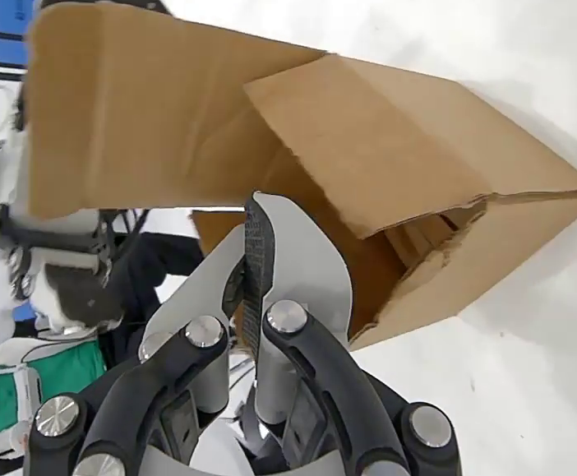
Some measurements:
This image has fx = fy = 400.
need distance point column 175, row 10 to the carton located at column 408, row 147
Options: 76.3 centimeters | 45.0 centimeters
45.0 centimeters
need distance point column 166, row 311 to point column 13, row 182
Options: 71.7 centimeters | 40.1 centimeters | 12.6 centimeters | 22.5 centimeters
12.6 centimeters
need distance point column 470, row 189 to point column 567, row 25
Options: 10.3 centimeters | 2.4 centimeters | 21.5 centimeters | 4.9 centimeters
10.3 centimeters
